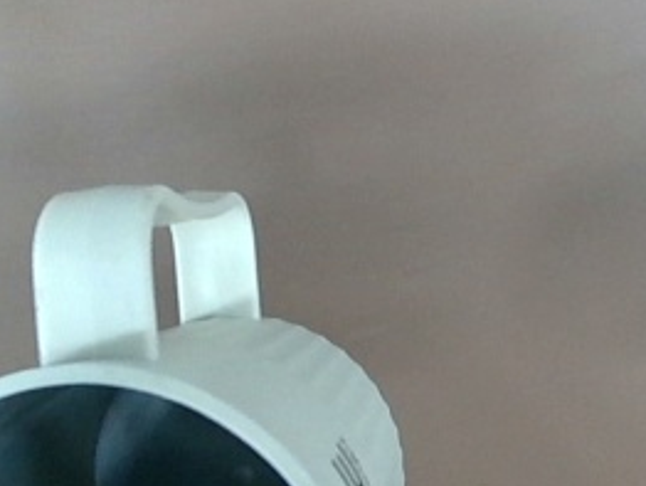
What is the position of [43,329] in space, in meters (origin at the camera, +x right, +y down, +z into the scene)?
(-0.045, 0.014, 0.162)

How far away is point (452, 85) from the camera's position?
1.137 ft

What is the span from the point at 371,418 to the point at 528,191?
19.1 cm

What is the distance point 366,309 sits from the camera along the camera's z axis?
0.377 meters

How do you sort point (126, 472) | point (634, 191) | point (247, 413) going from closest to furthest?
1. point (247, 413)
2. point (126, 472)
3. point (634, 191)

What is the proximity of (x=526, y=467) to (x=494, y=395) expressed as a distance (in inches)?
1.32

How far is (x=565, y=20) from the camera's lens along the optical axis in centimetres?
33.2

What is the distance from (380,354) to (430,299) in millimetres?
31

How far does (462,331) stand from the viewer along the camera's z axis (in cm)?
37.0

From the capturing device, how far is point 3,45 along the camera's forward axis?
1.250 ft

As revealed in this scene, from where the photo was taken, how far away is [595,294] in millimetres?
355

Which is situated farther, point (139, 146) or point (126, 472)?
point (139, 146)

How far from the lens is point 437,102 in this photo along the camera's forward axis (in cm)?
34.9

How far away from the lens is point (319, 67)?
1.167 feet

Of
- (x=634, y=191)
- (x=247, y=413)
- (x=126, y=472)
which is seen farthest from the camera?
(x=634, y=191)

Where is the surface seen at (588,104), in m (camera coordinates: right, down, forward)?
(0.096, -0.050, 0.337)

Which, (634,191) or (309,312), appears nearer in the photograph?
(634,191)

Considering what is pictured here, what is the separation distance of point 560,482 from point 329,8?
0.207m

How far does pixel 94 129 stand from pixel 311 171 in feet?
0.285

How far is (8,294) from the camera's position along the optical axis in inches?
16.10

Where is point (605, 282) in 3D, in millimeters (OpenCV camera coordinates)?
(107, 15, 353)

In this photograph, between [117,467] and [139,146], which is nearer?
[117,467]

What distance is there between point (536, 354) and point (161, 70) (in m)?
0.180
